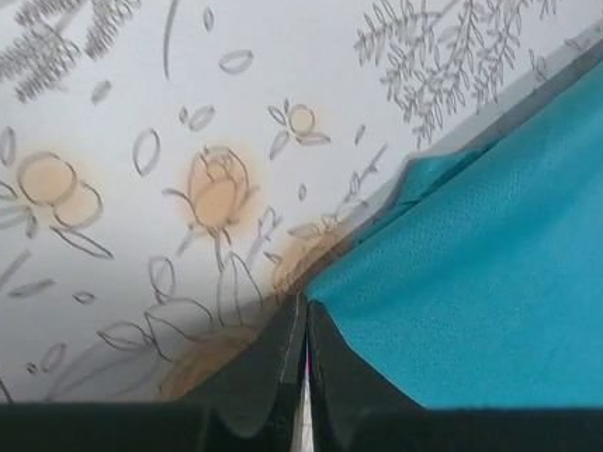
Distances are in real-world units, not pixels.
Pixel (264, 214) and pixel (464, 330) sit about 8.5 centimeters from each other.
As far as I can tell, pixel (464, 330) is 18.4 centimeters from the camera.
The 3D distance between pixel (416, 65) and pixel (78, 312) comes to 11.6 centimeters.
Pixel (78, 312) is at a depth of 11.9 centimeters.
Straight-line distance, pixel (219, 59) to pixel (63, 317): 6.7 centimeters.
From the viewpoint of this photo, pixel (416, 65) is 16.6 centimeters away.
